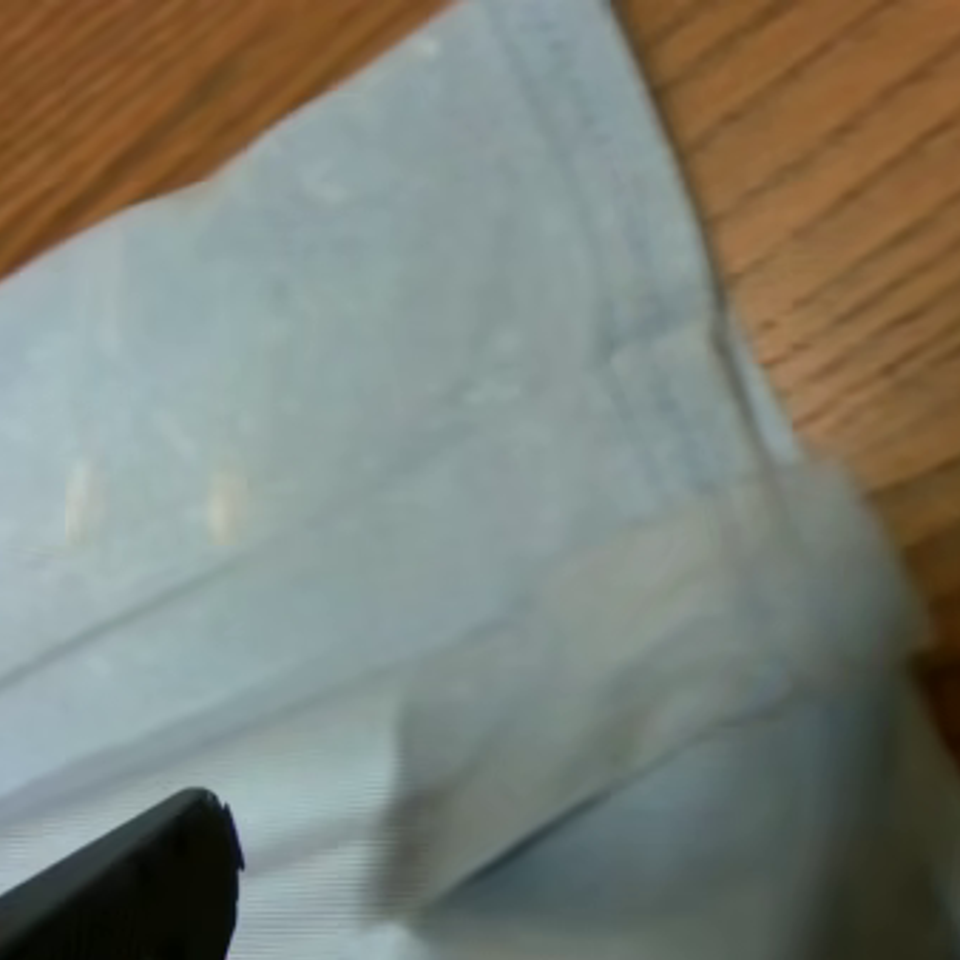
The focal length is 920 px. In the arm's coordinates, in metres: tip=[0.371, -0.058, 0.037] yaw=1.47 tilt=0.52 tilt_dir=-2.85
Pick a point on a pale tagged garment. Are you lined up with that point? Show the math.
Pale tagged garment: pixel (316, 515)
Going straight down, the gripper lands at: (667, 751)
Error right in the image ≈ -0.061 m
Error up in the image ≈ 0.036 m
Image right, in the arm's axes = (cos(yaw), sin(yaw)) = (cos(1.47), sin(1.47)) = (0.101, 0.995)
Image up, in the arm's axes = (-sin(yaw), cos(yaw)) = (-0.995, 0.101)
Move = error right × image right + error up × image up = -0.061 × (0.101, 0.995) + 0.036 × (-0.995, 0.101) = (-0.042, -0.057) m
Target = tip + move = (0.371, -0.058) + (-0.042, -0.057) = (0.329, -0.115) m
Length of the move = √((-0.042)² + (-0.057)²) = 0.071 m
Lined up (within 0.02 m)? 0.071 ≥ 0.02, so no
